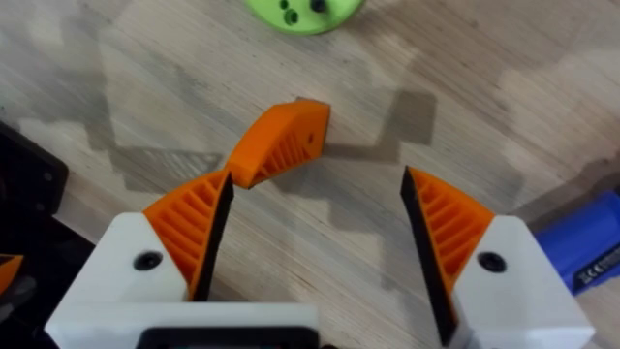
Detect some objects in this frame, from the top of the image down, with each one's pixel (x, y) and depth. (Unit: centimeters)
black plastic part: [31, 177], 34.1 cm
orange plastic part: [189, 220], 11.5 cm
orange plastic part: [455, 222], 11.3 cm
blue cylindrical object: [583, 246], 22.0 cm
black plastic part: [146, 261], 9.5 cm
black plastic part: [492, 262], 9.6 cm
black plastic part: [201, 293], 10.1 cm
black plastic part: [441, 304], 9.4 cm

